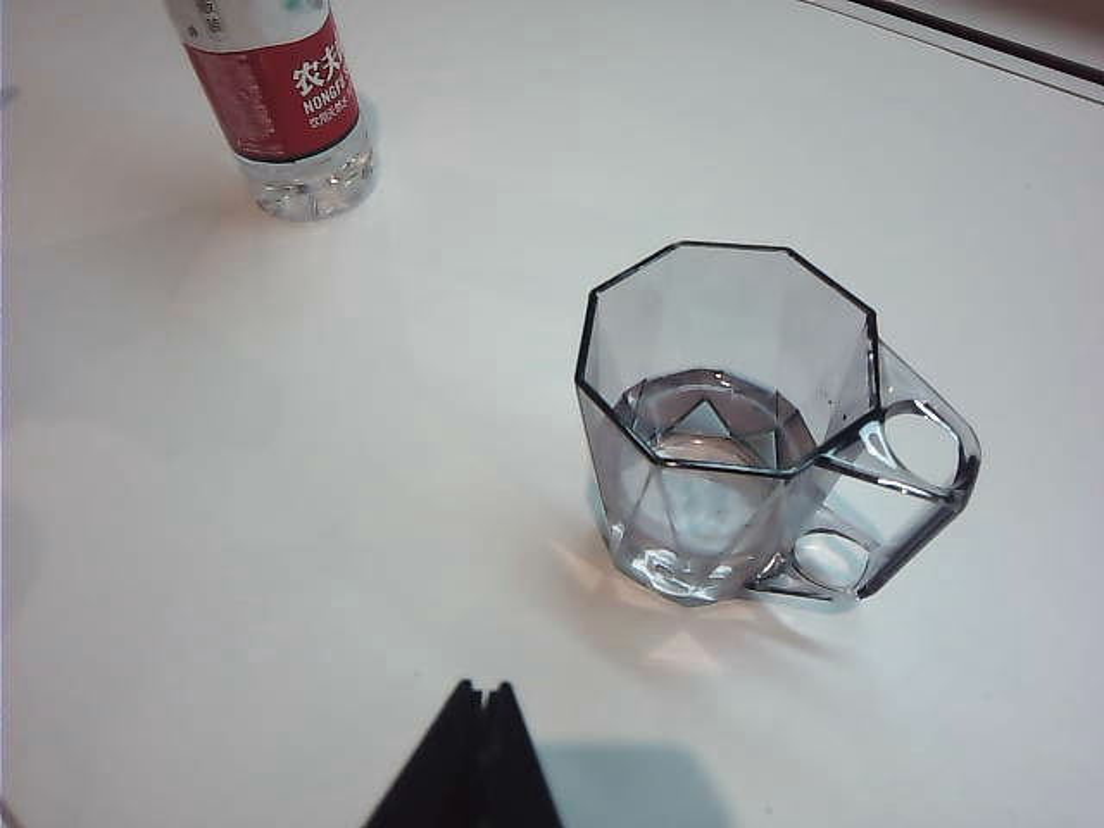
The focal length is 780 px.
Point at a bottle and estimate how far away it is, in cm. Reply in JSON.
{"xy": [266, 59], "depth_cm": 32.1}
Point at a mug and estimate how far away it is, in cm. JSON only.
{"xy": [752, 418], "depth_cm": 27.5}
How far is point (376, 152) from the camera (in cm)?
41.7
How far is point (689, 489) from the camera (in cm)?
19.9
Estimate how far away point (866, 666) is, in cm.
25.8
